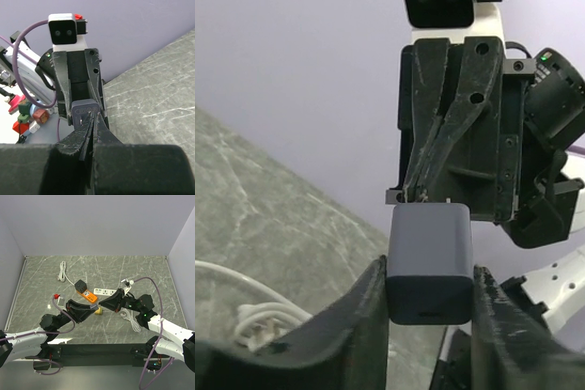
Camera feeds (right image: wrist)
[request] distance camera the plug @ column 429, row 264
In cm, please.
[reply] 12.9cm
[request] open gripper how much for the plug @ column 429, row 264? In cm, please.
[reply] 2.6cm
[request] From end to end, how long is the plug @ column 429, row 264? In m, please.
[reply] 0.041m
